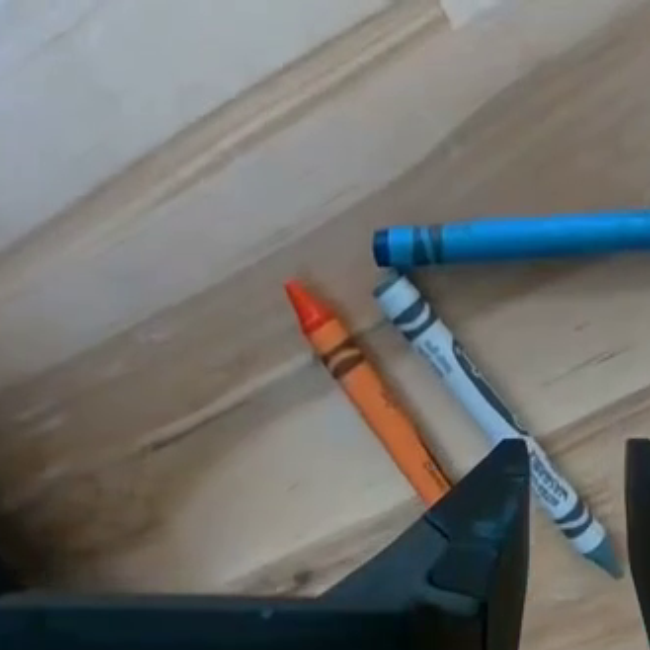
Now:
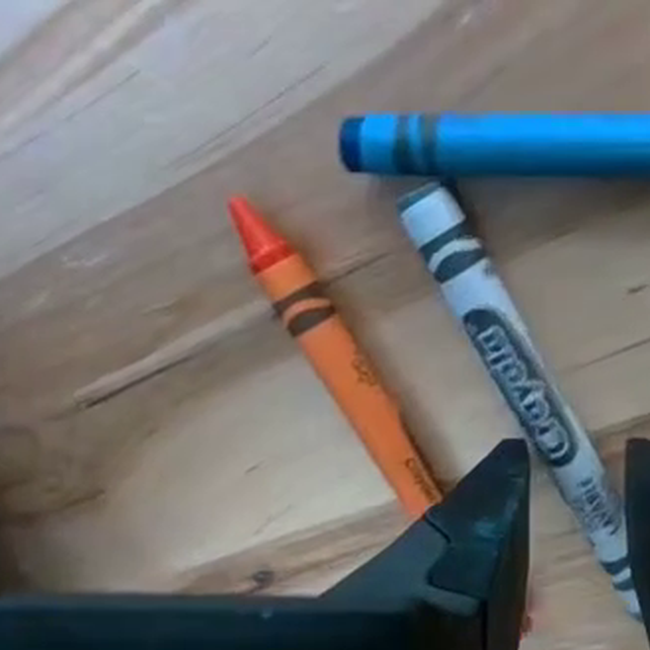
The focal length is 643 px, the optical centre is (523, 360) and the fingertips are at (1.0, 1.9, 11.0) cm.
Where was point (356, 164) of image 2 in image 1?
[385, 262]
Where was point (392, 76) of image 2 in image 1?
[406, 191]
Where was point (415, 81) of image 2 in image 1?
[423, 196]
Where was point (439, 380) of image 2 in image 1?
[442, 402]
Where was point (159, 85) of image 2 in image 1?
[229, 201]
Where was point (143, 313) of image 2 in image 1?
[206, 371]
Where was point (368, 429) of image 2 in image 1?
[393, 443]
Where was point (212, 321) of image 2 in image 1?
[264, 372]
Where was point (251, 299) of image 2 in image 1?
[297, 354]
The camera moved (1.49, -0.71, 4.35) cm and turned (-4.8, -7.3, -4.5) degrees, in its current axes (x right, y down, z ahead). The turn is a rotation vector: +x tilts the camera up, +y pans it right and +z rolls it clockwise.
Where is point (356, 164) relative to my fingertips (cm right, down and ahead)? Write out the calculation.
Match in image 1: (385, 262)
Lens distortion: small
With the camera's turn undone = (385, 262) rotated by (4.8, 7.3, 4.5) degrees = (477, 201)
Parallax in x = 477 - 356 = 121 px
Pixels from centre = 477 - 523 = -46 px
Depth = (focal length × move right - pixels from centre × move ahead) / parallax = (643 × 1.49 - (-46) × 4.35) / 121 = (958.07 - (-200.1)) / 121 = 1158.17 / 121 = 9.6 cm
Right of the camera = (x - centre x) × depth / focal length = (356 - 523) × 9.6 / 643 = -2.5 cm
Down from the camera = (y - centre y) × depth / focal length = (164 - 360) × 9.6 / 643 = -2.9 cm
From the fingertips = (right, down, depth) - fingertips = (-2.5, -2.9, 9.6) - (1.0, 1.9, 11.0) = (-3.5, -4.8, -1.4) cm
Between the fingers? no
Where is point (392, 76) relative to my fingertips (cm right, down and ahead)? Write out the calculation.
Match in image 1: (406, 191)
Lens distortion: small
With the camera's turn undone = (406, 191) rotated by (4.8, 7.3, 4.5) degrees = (503, 129)
Parallax in x = 503 - 392 = 111 px
Pixels from centre = 503 - 523 = -20 px
Depth = (focal length × move right - pixels from centre × move ahead) / parallax = (643 × 1.49 - (-20) × 4.35) / 111 = (958.07 - (-87)) / 111 = 1045.07 / 111 = 9.4 cm
Right of the camera = (x - centre x) × depth / focal length = (392 - 523) × 9.4 / 643 = -1.9 cm
Down from the camera = (y - centre y) × depth / focal length = (76 - 360) × 9.4 / 643 = -4.2 cm
From the fingertips = (right, down, depth) - fingertips = (-1.9, -4.2, 9.4) - (1.0, 1.9, 11.0) = (-2.9, -6.1, -1.6) cm
Between the fingers? no
